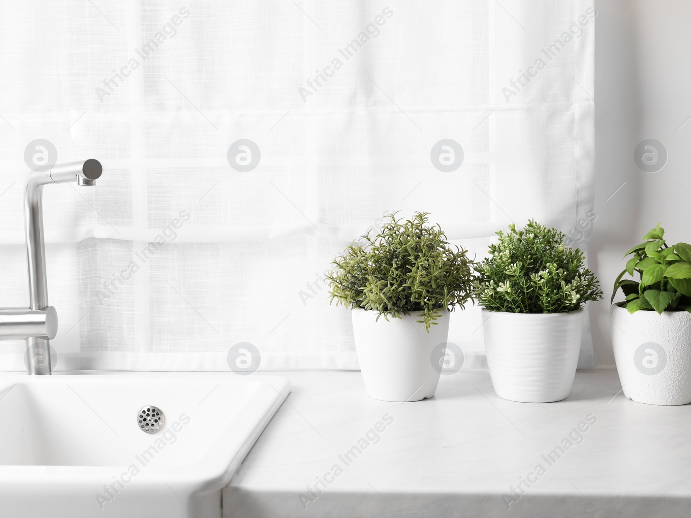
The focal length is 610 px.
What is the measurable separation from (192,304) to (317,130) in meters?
0.40

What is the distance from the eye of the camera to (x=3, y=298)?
3.89 feet

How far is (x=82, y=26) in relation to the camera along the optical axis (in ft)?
3.73

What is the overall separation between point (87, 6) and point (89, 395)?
705 mm

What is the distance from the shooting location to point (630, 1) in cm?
108

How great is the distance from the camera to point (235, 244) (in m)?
1.15

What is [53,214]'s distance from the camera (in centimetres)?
115

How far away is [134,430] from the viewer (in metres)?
1.02

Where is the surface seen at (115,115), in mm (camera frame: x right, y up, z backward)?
(-428, 268, -1141)

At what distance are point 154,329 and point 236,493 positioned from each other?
595mm

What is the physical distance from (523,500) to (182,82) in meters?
0.90

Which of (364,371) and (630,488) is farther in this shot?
(364,371)

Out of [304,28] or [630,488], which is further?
[304,28]

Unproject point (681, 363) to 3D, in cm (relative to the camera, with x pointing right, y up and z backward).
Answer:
(48, -15, -89)

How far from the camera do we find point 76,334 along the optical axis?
117cm

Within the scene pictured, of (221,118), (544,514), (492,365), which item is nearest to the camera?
(544,514)

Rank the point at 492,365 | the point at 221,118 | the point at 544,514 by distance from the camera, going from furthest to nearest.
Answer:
the point at 221,118
the point at 492,365
the point at 544,514

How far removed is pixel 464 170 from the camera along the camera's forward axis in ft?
3.59

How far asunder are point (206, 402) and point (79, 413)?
216 mm

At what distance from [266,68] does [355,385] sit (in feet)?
1.93

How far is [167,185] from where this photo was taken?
1146mm

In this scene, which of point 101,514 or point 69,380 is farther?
point 69,380

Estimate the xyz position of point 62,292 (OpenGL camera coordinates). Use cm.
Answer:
(-54, -6, -117)
